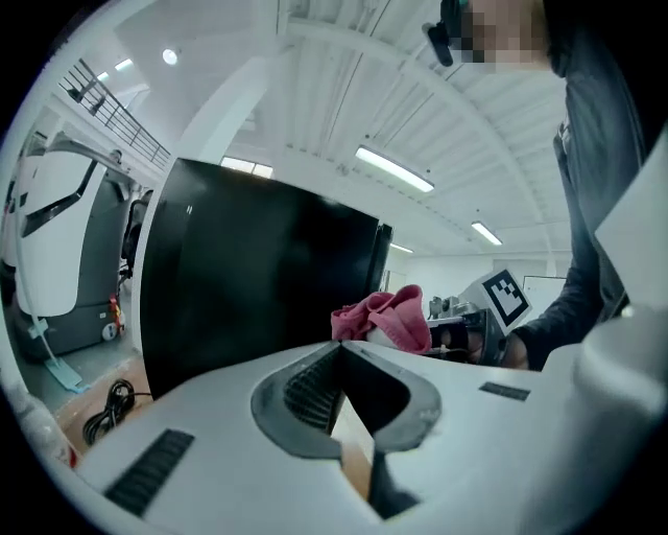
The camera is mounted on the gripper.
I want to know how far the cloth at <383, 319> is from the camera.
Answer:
It's roughly 12.6 cm from the lens.
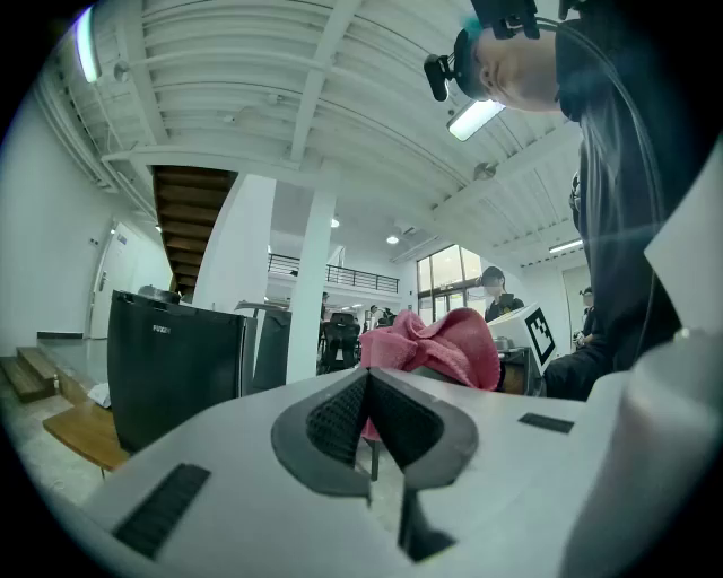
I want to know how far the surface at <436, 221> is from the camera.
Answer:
It's roughly 232.5 cm from the lens.
